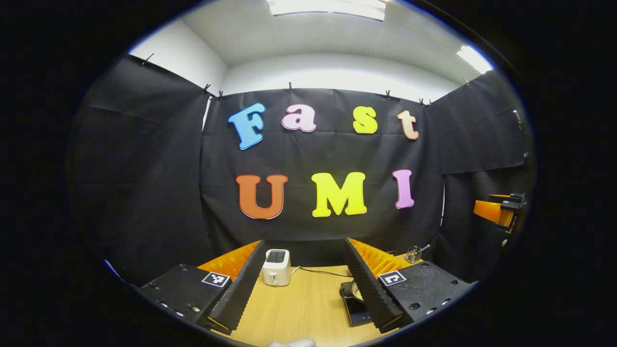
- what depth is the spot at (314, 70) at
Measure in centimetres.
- About 131.8 cm
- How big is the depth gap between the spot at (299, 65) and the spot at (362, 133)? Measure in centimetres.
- About 38.7 cm
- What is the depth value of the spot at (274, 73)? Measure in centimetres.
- About 135.6 cm
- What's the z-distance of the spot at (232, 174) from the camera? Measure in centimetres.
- About 88.2 cm
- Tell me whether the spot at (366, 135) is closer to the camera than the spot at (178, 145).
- Nope
